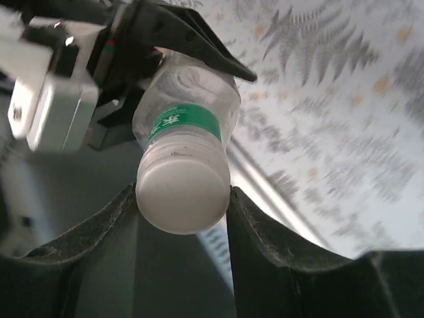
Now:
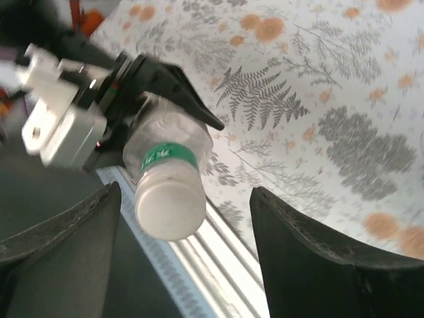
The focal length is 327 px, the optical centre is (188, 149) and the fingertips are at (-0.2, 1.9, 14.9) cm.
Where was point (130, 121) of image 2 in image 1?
[146, 84]
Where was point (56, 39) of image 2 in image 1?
out of view
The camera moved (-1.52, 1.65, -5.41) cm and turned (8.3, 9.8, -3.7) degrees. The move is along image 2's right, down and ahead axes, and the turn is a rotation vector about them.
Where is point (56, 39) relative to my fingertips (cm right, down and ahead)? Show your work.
Match in image 1: out of view, so can't triangulate
Depth by eye ≈ 25.8 cm
Right of the camera = (x - centre x) · depth / focal length = (56 - 188) · 25.8 / 327 = -10.4 cm
Down from the camera = (y - centre y) · depth / focal length = (39 - 149) · 25.8 / 327 = -8.7 cm
Offset = (right, down, depth) - fingertips = (-10.4, -8.7, 25.8) - (-0.2, 1.9, 14.9) = (-10.2, -10.6, 10.9) cm
Between the fingers? no
